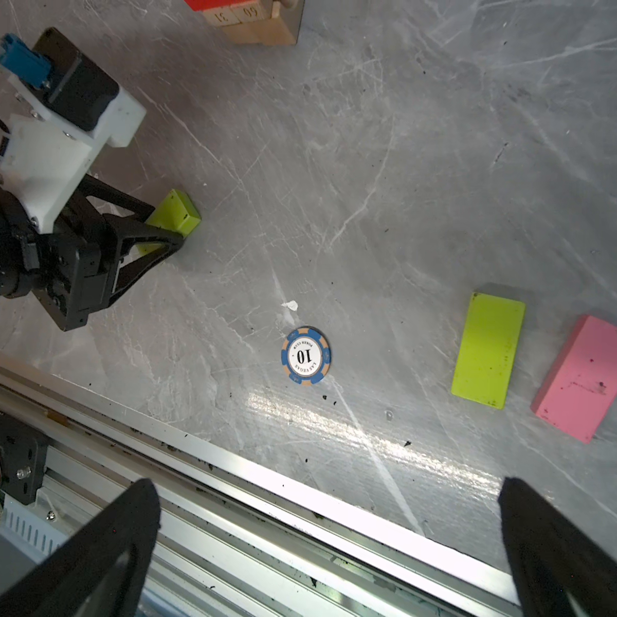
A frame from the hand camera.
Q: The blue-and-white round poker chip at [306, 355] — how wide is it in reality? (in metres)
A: Just about 0.039 m.
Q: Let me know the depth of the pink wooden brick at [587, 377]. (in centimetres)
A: Roughly 18.7 cm from the viewpoint.
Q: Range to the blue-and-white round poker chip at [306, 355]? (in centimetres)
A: It's roughly 25.9 cm from the lens.
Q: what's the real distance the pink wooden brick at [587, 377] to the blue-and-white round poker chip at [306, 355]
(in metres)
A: Somewhere around 0.172 m.
